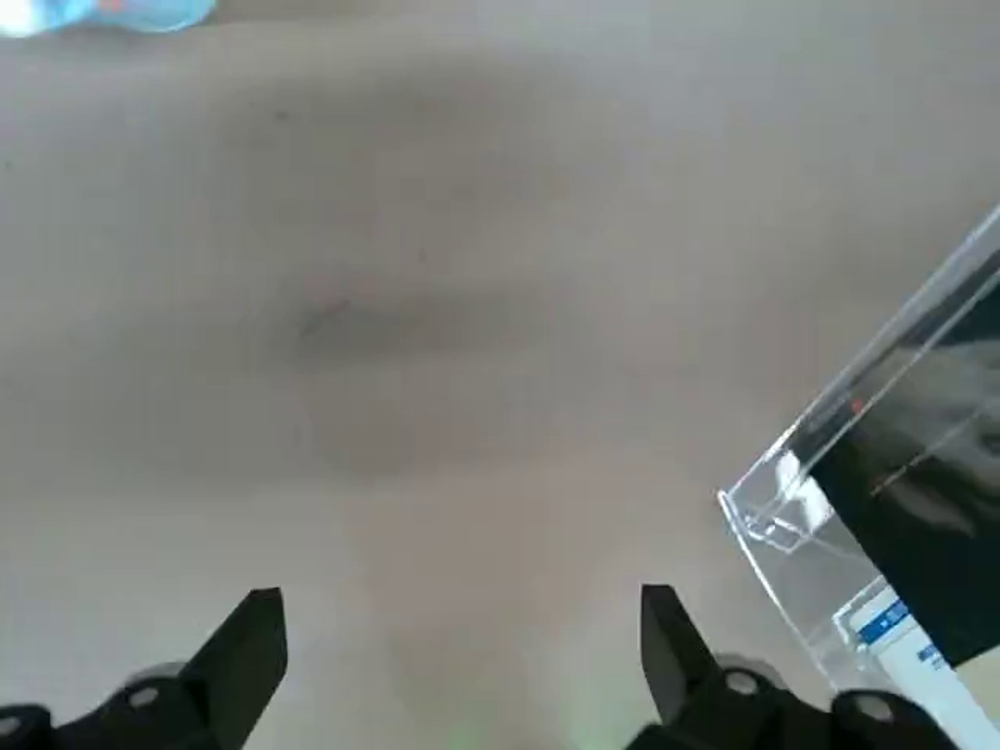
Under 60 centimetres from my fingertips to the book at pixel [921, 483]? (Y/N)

Y

